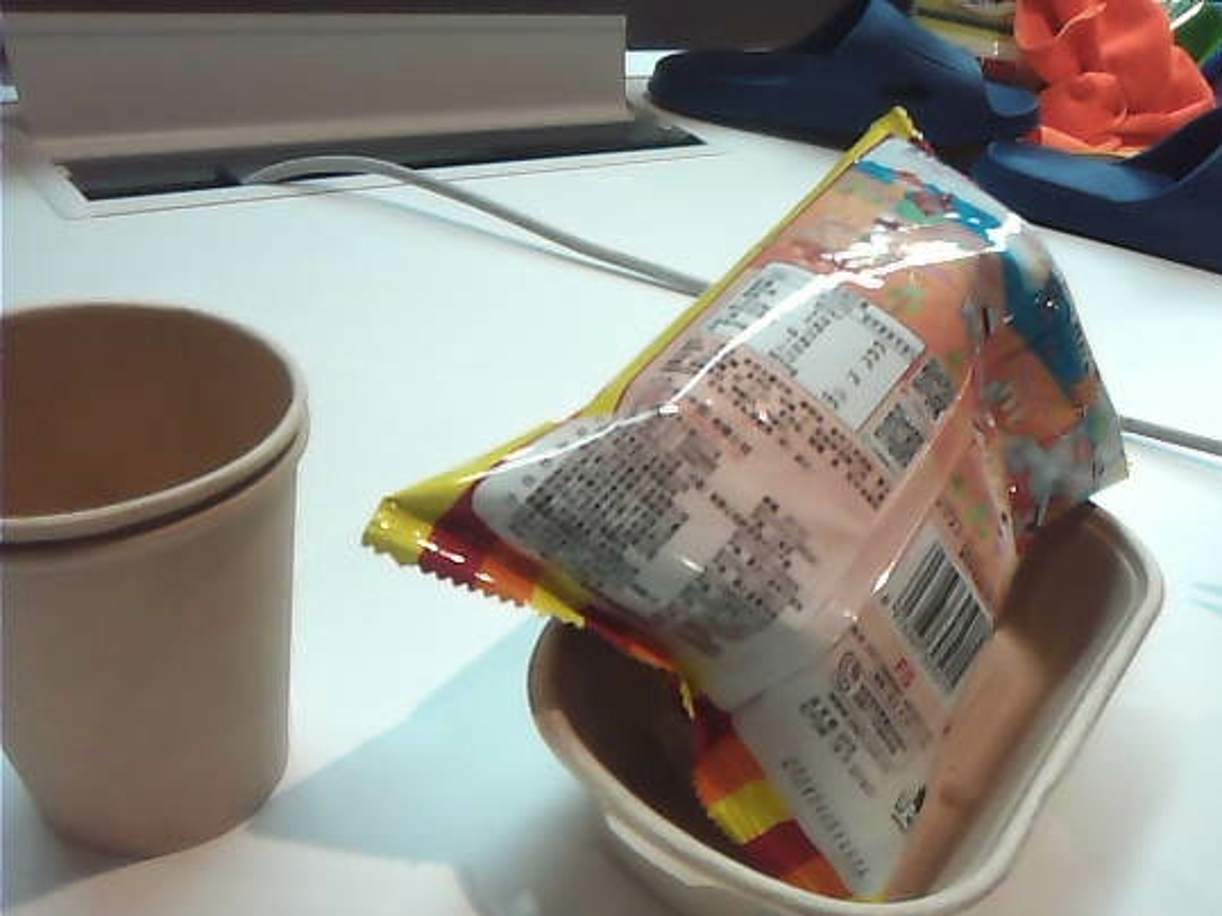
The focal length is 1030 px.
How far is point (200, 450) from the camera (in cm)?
22.7
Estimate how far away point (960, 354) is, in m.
0.241
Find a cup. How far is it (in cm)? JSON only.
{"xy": [137, 592], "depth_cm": 17.4}
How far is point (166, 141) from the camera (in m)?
0.545
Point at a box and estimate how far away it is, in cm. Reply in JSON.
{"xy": [1130, 597], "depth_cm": 28.8}
